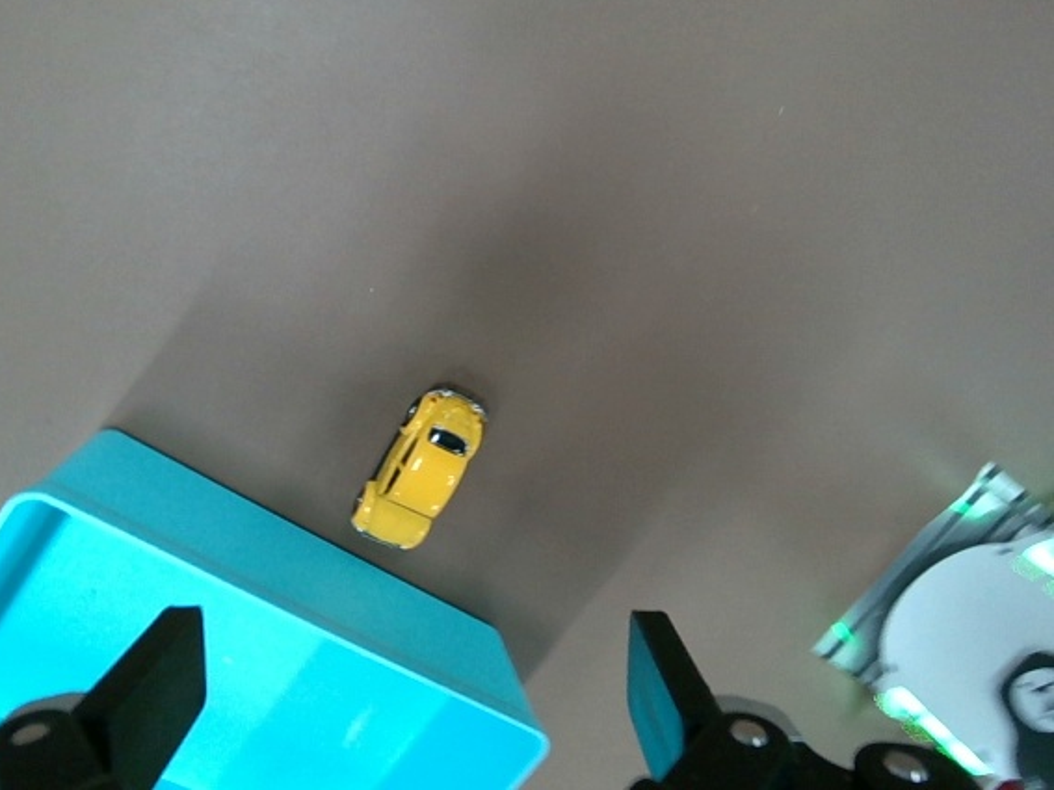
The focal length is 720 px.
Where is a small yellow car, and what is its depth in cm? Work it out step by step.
Location: (419, 473)
Edges: (379, 539), (464, 393)
Size in the image = √((464 - 379)² + (539 - 393)²) = 169 px
Real size ≈ 10.6 cm
Depth = focal length × real size / size in the image = 720 × 10.6 / 169 = 45.2 cm
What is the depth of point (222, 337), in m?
0.419
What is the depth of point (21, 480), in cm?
42.8
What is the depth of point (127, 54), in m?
0.367
